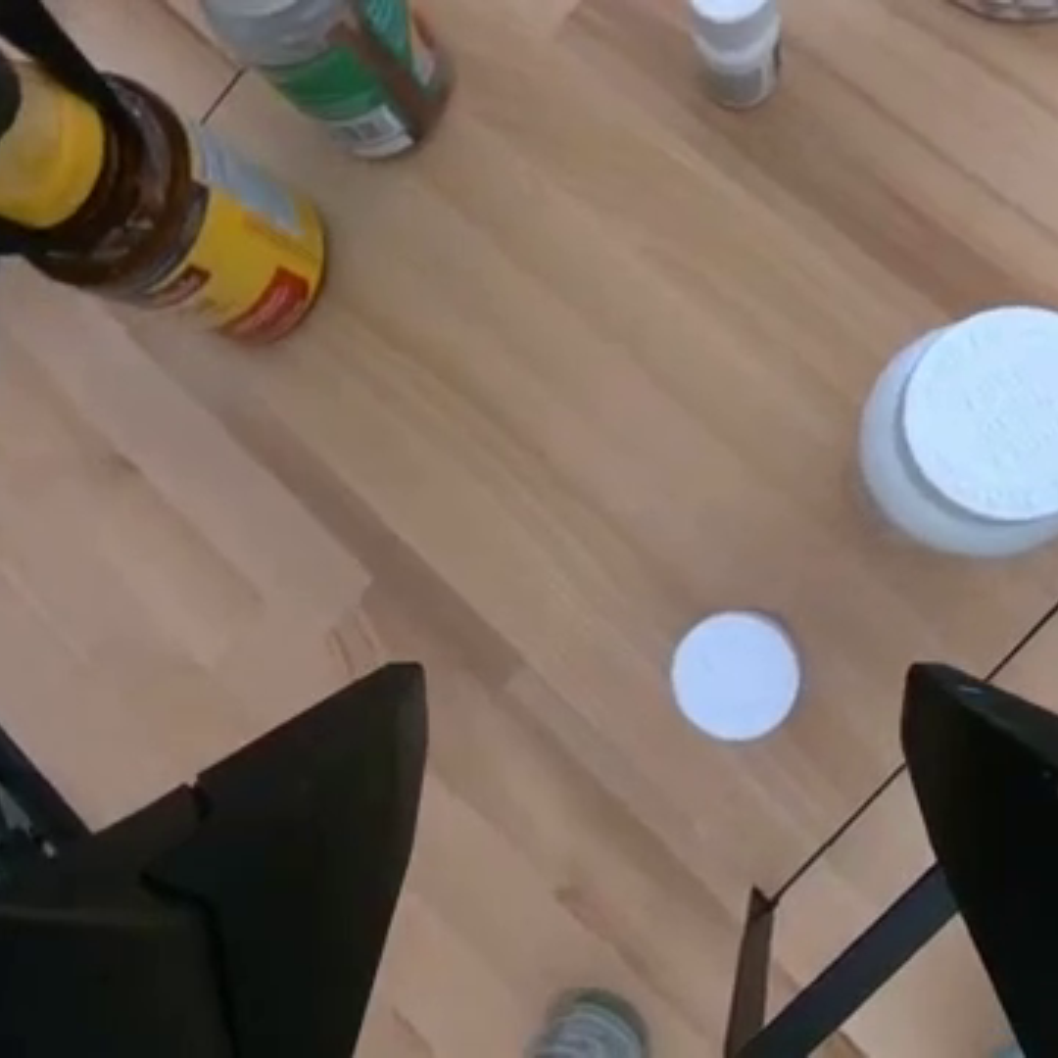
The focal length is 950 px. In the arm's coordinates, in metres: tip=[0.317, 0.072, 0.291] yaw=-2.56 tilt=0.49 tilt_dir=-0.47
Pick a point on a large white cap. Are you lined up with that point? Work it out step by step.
Large white cap: at (733, 659)
Going straight down, the gripper lands at: (782, 637)
Error right in the picture ≈ -0.014 m
Error up in the picture ≈ -0.007 m
Picture right, in the arm's axes = (cos(yaw), sin(yaw)) = (cos(-2.56), sin(-2.56)) = (-0.836, -0.549)
Picture up, in the arm's axes = (-sin(yaw), cos(yaw)) = (0.549, -0.836)
Move = error right · picture right + error up · picture up = -0.014 · (-0.836, -0.549) + (-0.007) · (0.549, -0.836) = (0.008, 0.014) m
New position = tip + move = (0.317, 0.072) + (0.008, 0.014) = (0.325, 0.086) m
Length of the move = √(0.008² + 0.014²) = 0.016 m
Lined up (within 0.02 m)? 0.016 < 0.02, so yes
